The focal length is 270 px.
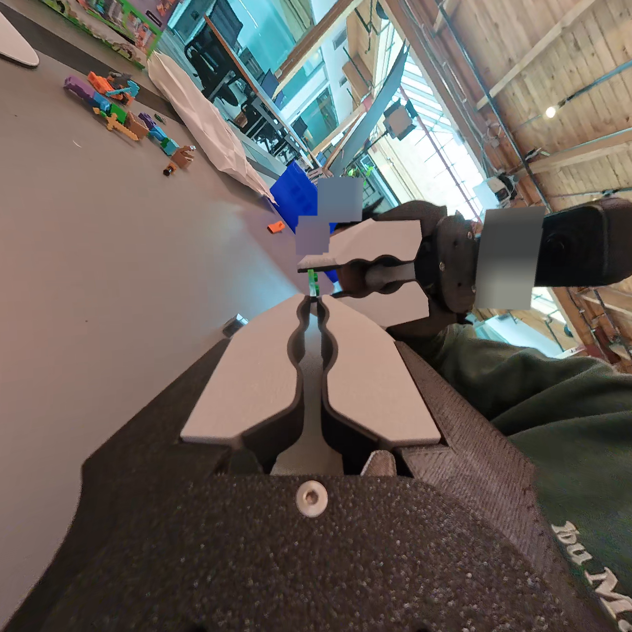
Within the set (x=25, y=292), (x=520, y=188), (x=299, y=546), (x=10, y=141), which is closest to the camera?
(x=299, y=546)

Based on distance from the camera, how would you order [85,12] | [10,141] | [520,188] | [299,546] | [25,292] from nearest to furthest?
[299,546] → [25,292] → [10,141] → [85,12] → [520,188]

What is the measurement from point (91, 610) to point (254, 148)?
1.126 meters

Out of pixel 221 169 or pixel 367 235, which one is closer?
pixel 367 235

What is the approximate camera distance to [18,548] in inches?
3.30

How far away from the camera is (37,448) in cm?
9.9

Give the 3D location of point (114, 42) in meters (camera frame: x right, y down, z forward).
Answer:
(-0.274, -0.373, 0.361)

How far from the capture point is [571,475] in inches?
9.63

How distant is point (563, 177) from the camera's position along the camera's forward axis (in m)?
3.661

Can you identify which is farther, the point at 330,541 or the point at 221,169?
the point at 221,169

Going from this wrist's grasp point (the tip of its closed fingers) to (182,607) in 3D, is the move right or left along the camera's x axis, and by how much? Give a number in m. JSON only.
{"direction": "left", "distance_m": 0.017}

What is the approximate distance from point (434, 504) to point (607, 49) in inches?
169.74

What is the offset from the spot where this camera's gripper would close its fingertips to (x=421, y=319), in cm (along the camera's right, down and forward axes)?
(7.4, 1.2, 4.0)

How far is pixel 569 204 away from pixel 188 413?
5.477 m

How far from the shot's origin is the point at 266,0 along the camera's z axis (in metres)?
4.391

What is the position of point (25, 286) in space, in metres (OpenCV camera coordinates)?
(-0.138, -0.014, 0.125)

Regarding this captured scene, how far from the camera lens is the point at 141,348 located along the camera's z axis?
155 millimetres

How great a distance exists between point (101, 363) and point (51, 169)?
0.143 meters

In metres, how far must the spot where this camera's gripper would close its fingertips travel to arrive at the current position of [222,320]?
0.118

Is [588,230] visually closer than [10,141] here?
Yes

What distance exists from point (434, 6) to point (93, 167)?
5.637 m

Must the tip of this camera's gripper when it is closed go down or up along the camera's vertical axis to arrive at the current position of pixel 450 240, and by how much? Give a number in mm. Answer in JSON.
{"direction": "up", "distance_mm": 45}

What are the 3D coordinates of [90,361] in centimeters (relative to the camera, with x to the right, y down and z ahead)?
(-11.0, 2.2, 13.0)

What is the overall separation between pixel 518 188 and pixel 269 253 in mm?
5376

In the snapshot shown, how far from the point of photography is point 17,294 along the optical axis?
12.1 cm

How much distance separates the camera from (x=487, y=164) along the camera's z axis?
4319 millimetres

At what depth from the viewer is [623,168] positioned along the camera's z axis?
2.917 meters
